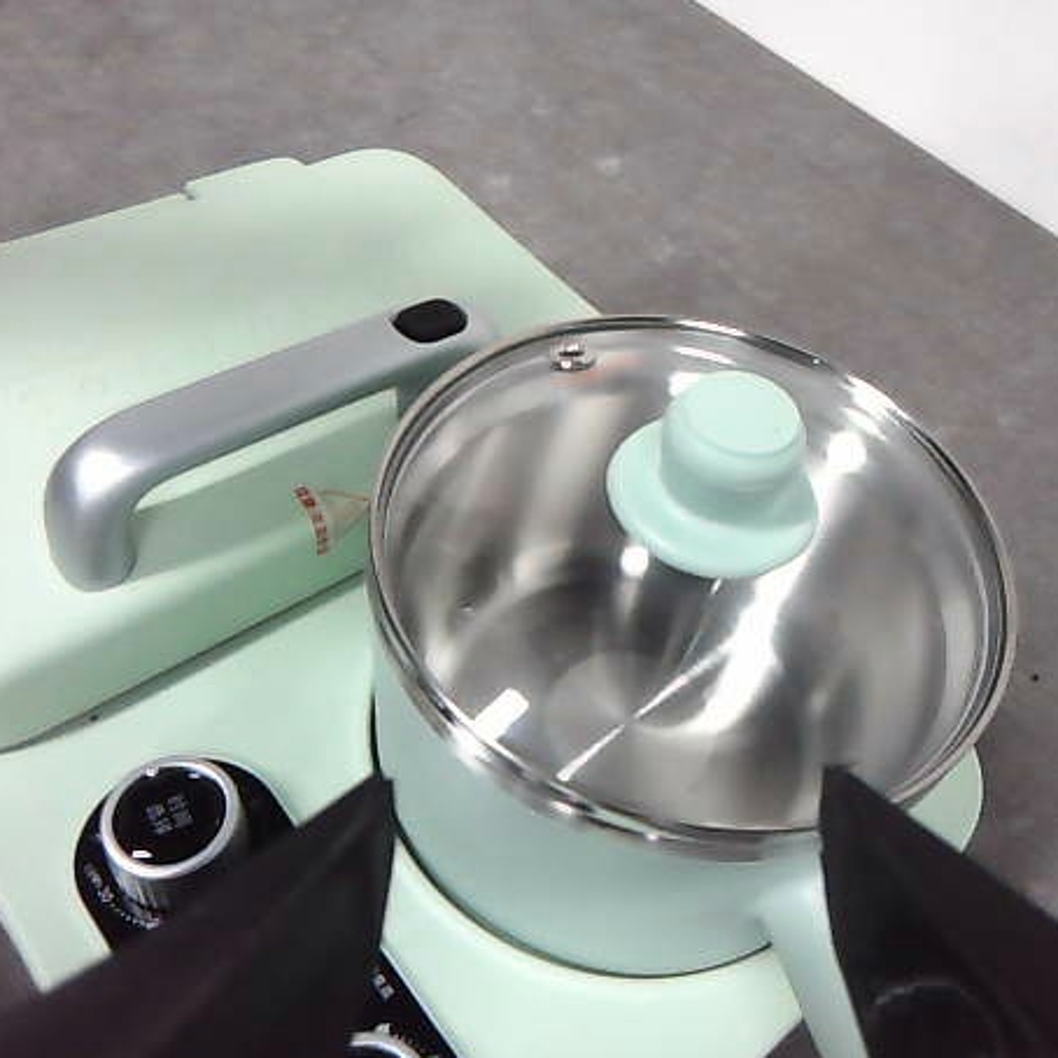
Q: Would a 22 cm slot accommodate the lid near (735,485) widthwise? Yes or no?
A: Yes
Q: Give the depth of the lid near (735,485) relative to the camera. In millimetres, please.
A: 223
